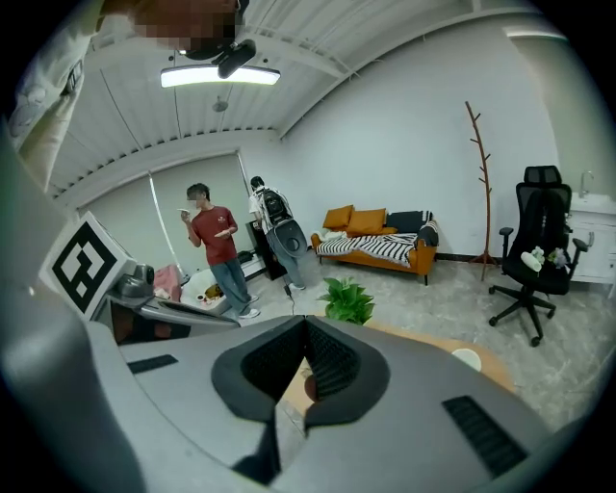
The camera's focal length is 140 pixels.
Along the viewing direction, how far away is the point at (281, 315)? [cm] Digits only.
153

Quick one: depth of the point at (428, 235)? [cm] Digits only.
107

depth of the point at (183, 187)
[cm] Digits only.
206

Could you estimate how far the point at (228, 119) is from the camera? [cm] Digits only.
184

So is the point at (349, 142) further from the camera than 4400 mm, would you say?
No

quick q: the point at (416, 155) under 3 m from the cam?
Yes

